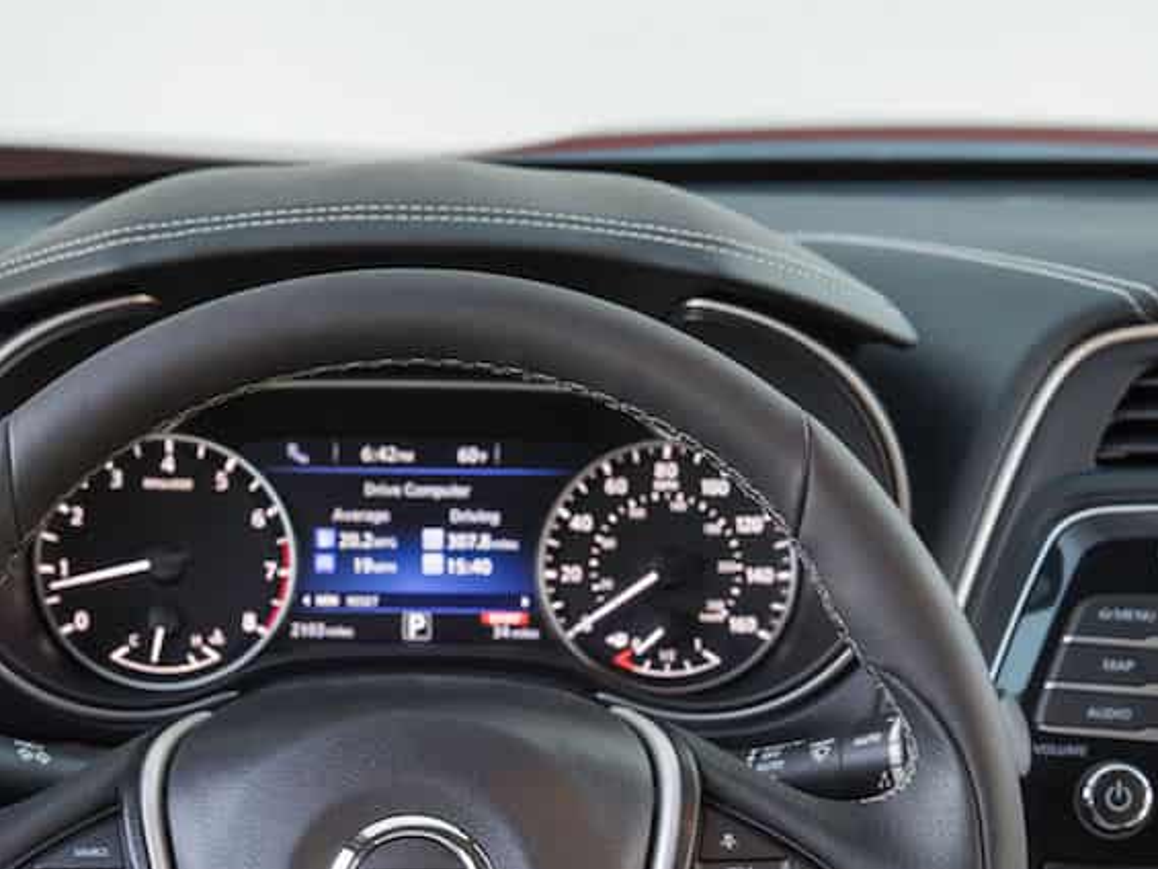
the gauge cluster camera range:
4.3 feet.
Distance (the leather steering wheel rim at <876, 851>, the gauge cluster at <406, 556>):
0.9 feet.
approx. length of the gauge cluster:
0.9 feet.
